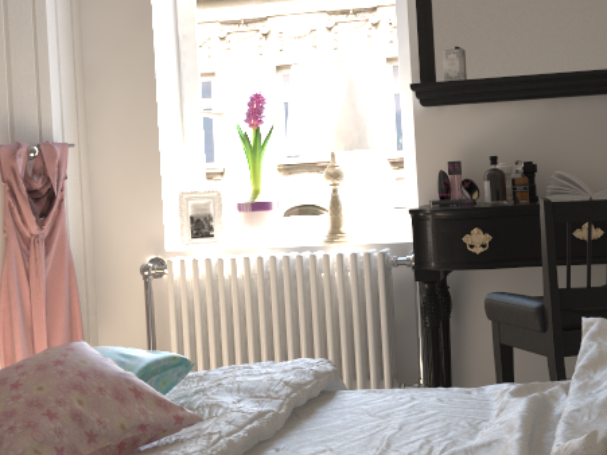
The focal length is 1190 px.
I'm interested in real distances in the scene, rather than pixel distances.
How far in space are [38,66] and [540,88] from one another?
5.70 ft

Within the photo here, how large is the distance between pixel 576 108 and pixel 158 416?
2.43 m

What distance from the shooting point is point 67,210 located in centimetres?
427

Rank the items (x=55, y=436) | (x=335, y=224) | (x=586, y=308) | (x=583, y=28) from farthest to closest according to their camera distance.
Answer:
(x=335, y=224) → (x=583, y=28) → (x=586, y=308) → (x=55, y=436)

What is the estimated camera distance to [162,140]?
4402 millimetres

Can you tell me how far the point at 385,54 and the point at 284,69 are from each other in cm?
39

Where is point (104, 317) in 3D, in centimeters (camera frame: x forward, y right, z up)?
(447, -75, -34)

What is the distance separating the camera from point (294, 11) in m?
4.48

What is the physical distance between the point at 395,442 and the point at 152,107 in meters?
2.52

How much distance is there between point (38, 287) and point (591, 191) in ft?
6.21

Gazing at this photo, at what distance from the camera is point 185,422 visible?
2.01 m

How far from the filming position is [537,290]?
4.07 metres

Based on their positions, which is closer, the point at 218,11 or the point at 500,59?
the point at 500,59

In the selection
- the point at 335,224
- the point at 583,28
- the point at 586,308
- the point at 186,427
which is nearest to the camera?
the point at 186,427

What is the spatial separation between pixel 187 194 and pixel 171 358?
2098mm

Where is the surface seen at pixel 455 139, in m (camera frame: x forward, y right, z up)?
(4.11, 0.52, 0.31)

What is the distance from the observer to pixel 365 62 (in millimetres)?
4424

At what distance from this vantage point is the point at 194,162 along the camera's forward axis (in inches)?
181

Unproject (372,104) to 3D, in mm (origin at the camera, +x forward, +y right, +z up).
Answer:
(4430, 256, 461)

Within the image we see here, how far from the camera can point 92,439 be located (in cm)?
191

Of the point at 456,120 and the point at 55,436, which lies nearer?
the point at 55,436

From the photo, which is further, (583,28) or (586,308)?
(583,28)

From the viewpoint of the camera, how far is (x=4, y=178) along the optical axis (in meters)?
4.01
